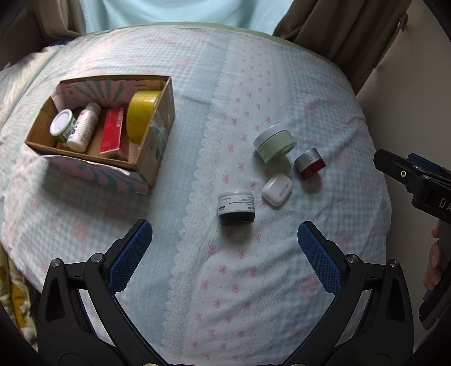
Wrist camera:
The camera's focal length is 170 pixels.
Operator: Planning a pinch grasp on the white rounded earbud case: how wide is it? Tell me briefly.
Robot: Something like 0.045 meters.
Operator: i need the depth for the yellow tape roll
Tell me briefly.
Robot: 0.226 meters from the camera.
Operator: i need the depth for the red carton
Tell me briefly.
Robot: About 0.257 meters.
